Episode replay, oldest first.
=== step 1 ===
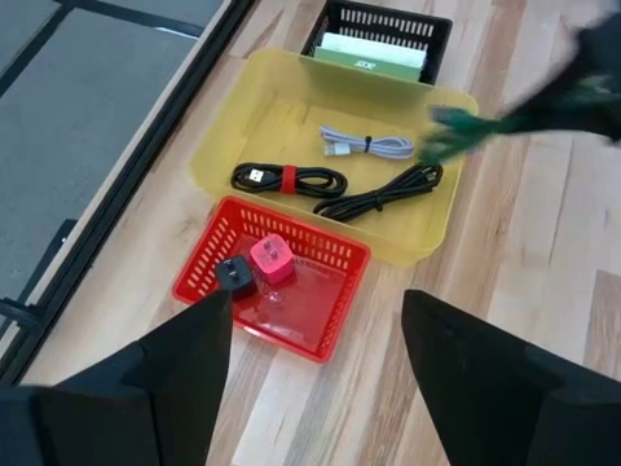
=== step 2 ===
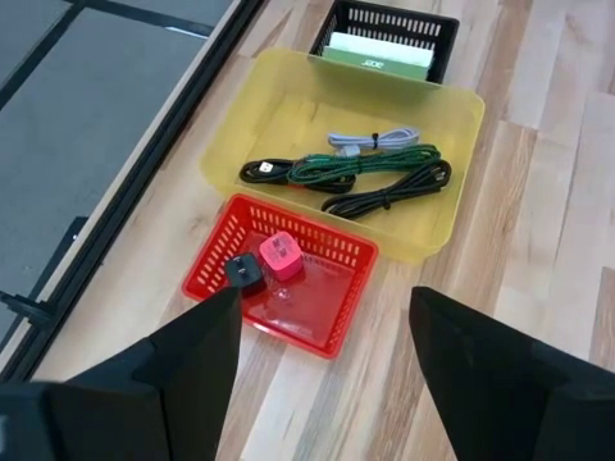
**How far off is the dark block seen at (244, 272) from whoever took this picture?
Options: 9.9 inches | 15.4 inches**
15.4 inches

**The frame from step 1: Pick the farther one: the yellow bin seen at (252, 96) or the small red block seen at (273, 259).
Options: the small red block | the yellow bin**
the yellow bin

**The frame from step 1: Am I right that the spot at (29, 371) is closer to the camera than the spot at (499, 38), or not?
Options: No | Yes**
Yes

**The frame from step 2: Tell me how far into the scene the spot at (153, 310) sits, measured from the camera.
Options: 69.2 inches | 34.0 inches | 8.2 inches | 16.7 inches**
16.7 inches

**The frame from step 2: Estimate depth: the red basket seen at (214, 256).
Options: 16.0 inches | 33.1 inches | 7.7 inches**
16.0 inches

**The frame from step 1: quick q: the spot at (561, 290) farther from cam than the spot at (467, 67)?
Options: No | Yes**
No

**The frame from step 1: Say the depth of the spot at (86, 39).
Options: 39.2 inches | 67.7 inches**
67.7 inches

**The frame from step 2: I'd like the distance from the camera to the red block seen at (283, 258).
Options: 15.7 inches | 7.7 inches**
15.7 inches

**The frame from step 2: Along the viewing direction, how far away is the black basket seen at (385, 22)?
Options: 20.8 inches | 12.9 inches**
20.8 inches

